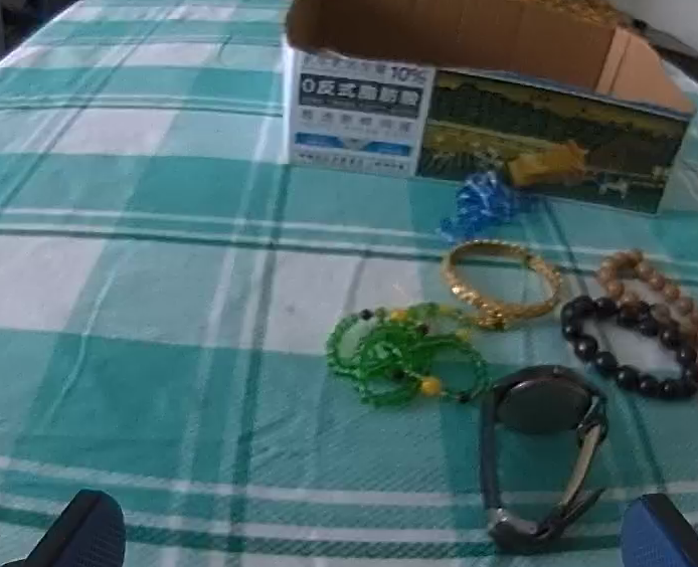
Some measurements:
The point at [137, 79]: how much farther than the point at [413, 357]?
1) 5.7 in 2) 3.5 in 3) 9.3 in 4) 15.3 in
Answer: 3) 9.3 in
Estimate the real-world distance between the point at [271, 306] and the point at [413, 357].
1) 2.1 in 2) 2.9 in 3) 1.5 in
Answer: 2) 2.9 in
What's the depth to the point at [191, 384]?
1) 19.4 in 2) 9.8 in
Answer: 2) 9.8 in
Is the point at [237, 238] less than 8.9 in away from where the picture was taken?
1) Yes 2) No
Answer: 2) No
Measure the straight-line distance from the point at [250, 143] to the point at [293, 381].
1) 8.7 in 2) 15.1 in 3) 26.1 in
Answer: 1) 8.7 in
Please compute the straight-line distance between the point at [137, 79] and the point at [191, 384].
1) 14.0 in 2) 6.9 in
Answer: 1) 14.0 in
Work out how far the point at [271, 306] is from the camera's viewpoint.
1) 18.9 in 2) 30.9 in 3) 11.6 in
Answer: 3) 11.6 in
